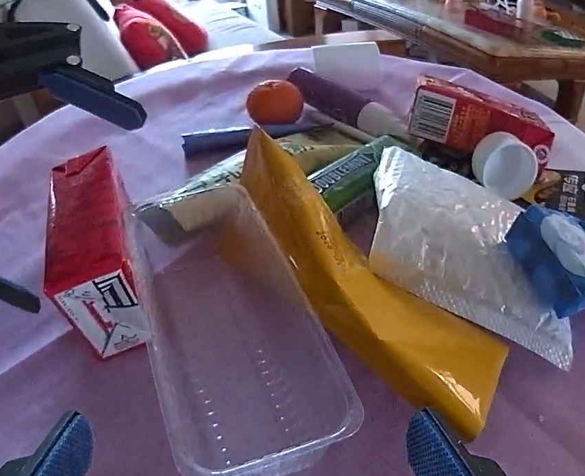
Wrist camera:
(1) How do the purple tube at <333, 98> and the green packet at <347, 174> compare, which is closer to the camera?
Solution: The green packet
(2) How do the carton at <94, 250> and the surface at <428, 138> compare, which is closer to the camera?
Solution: The carton at <94, 250>
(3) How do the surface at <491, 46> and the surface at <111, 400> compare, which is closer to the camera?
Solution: The surface at <111, 400>
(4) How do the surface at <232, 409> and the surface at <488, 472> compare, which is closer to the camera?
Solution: The surface at <488, 472>
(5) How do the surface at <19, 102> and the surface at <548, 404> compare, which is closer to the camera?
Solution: The surface at <548, 404>
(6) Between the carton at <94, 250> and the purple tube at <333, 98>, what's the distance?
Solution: 0.208m
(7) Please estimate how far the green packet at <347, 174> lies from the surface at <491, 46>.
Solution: 1.532m
